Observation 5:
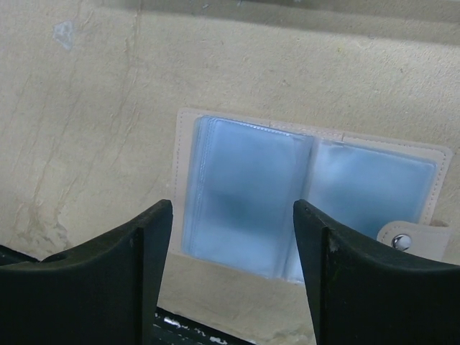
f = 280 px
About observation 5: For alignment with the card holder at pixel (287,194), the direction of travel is right.
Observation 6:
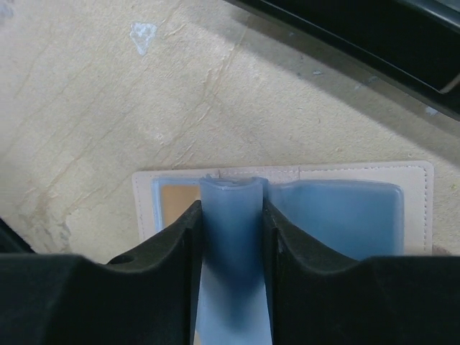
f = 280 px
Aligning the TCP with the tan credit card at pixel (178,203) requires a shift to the left.
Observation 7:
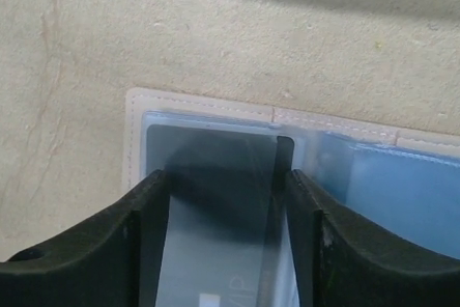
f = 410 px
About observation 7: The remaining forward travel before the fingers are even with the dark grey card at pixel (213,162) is 0.8 centimetres.
